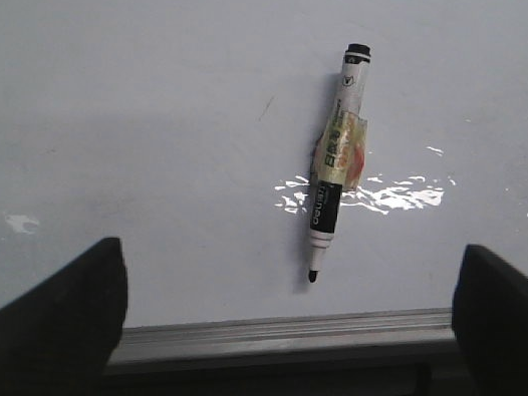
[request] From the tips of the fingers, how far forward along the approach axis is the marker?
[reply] About 15.6 centimeters, forward only.
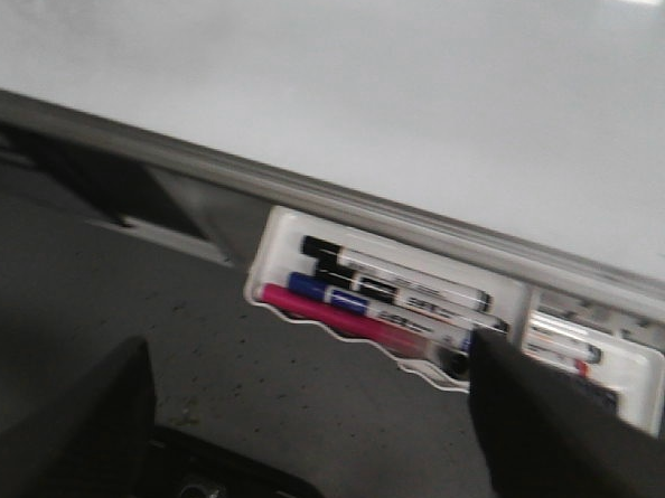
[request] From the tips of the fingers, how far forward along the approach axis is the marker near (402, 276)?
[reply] About 26.6 centimeters, forward only.
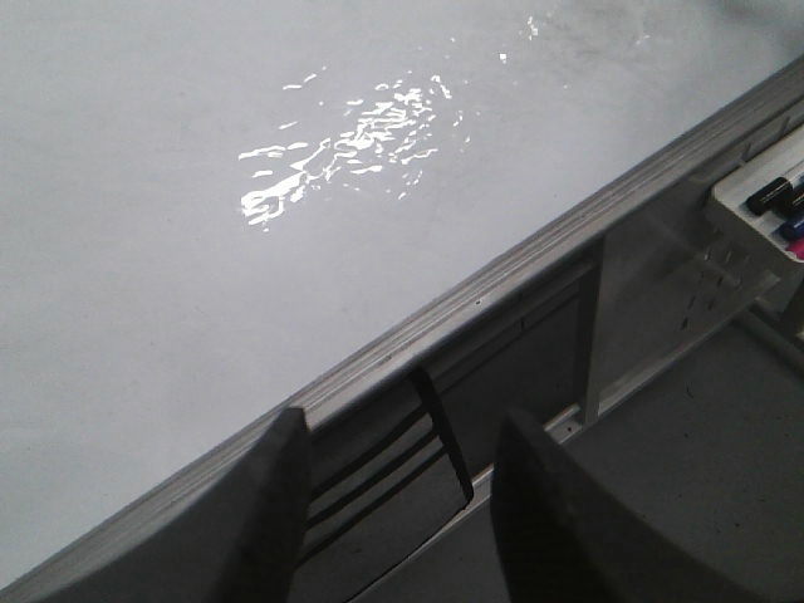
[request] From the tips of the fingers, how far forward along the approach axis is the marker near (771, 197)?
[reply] About 35.0 centimeters, forward only.
